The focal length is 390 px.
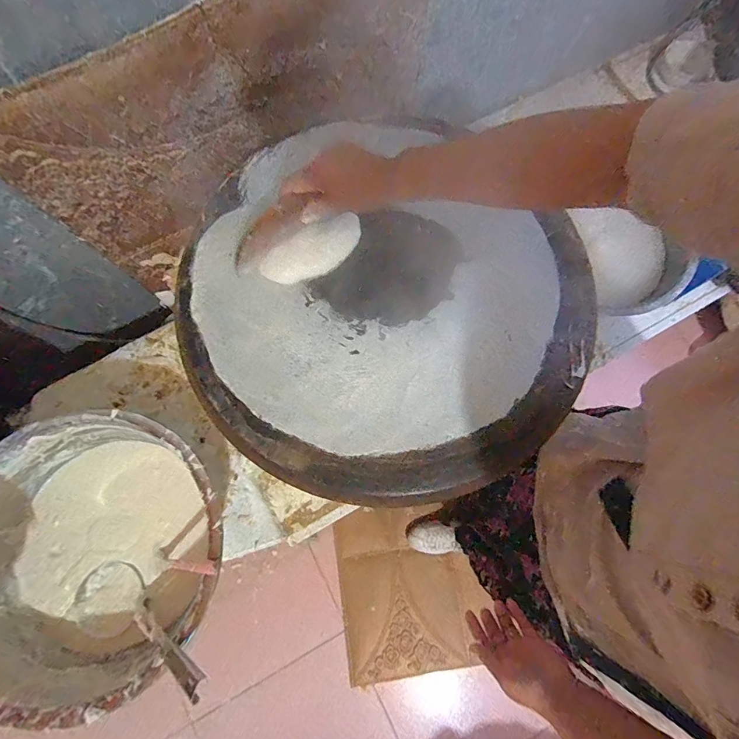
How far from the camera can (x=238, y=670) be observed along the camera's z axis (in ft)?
3.891

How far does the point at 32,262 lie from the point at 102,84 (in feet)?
1.245

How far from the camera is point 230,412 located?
477mm

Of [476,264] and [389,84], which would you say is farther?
[389,84]

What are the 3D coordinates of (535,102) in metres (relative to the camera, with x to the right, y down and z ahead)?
(0.405, -0.644, 0.936)

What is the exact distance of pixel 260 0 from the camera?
19.79 inches

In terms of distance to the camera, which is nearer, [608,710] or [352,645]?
[608,710]

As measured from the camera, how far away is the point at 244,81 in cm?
58.6

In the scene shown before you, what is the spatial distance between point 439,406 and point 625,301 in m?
0.483

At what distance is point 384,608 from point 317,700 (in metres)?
0.318

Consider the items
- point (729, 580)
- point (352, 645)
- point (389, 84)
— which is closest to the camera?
point (729, 580)

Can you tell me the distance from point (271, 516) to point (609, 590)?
54.0 cm

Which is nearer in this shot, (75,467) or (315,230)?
(315,230)

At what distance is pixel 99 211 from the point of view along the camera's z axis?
66.1cm

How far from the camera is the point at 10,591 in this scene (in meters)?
0.645

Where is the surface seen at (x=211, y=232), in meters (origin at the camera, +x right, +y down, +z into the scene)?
(-0.209, -0.182, 0.526)

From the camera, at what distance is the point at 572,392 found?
47.7cm

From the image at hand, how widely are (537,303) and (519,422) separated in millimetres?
159

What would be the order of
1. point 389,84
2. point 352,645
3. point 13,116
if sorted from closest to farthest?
point 13,116 → point 389,84 → point 352,645

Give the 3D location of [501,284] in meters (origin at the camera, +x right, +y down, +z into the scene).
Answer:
(0.174, -0.111, 0.510)

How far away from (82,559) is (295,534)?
35.6cm

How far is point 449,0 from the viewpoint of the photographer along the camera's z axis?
0.653 meters

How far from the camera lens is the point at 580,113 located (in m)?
0.325
